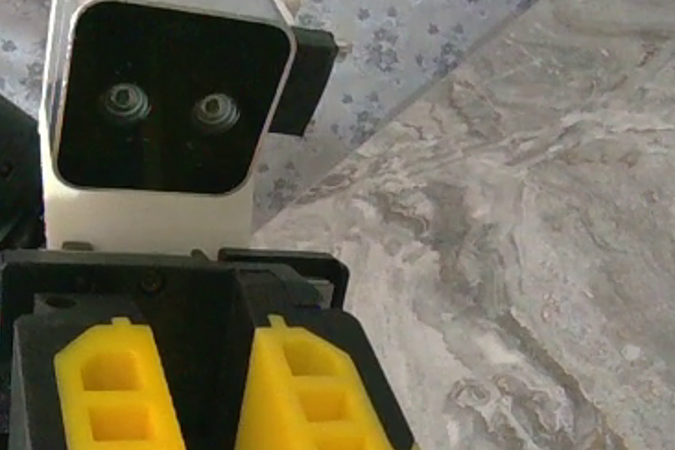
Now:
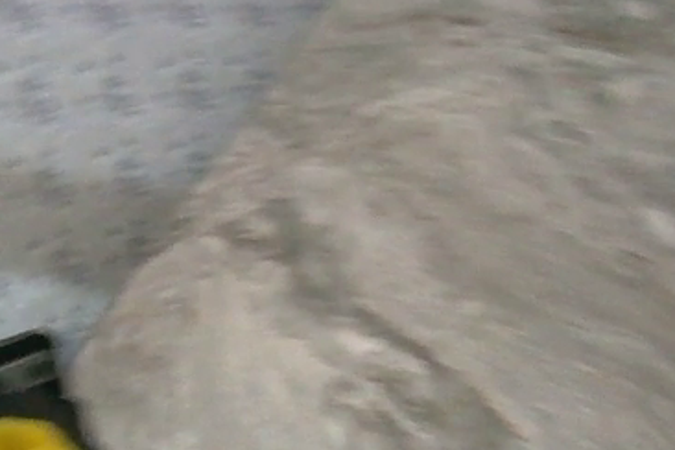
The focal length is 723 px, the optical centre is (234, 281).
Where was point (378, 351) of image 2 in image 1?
[519, 366]
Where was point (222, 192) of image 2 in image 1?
[385, 160]
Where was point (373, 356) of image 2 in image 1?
[512, 370]
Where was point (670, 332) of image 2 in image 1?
out of view
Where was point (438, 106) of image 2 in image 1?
[648, 134]
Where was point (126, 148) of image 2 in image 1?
hidden
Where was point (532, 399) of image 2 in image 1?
out of view
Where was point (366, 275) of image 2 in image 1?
[523, 287]
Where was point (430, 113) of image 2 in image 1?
[638, 140]
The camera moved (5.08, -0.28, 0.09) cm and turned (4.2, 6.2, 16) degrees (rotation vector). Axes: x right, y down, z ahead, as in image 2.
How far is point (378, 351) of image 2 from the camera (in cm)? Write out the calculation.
Match in image 1: (519, 366)
Lens distortion: small
With the camera's turn undone = (519, 366) rotated by (-4.2, -6.2, -16) degrees = (454, 346)
Shift in x = 454 − 378 = 76 px
Pixels from centre = 454 − 234 = 220 px
Depth = (focal length × move right − pixels from centre × move ahead) ÷ shift = (723 × 5.08 − 220 × 0.09) ÷ 76 = (3672.84 − 19.8) ÷ 76 = 3653.04 ÷ 76 = 48.1 cm
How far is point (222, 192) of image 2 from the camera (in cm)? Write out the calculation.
Match in image 1: (385, 160)
Lens distortion: small
With the camera's turn undone = (385, 160) rotated by (-4.2, -6.2, -16) degrees = (274, 189)
Shift in x = 274 − 222 = 52 px
Pixels from centre = 274 − 234 = 40 px
Depth = (focal length × move right − pixels from centre × move ahead) ÷ shift = (723 × 5.08 − 40 × 0.09) ÷ 52 = (3672.84 − 3.6) ÷ 52 = 3669.24 ÷ 52 = 70.6 cm
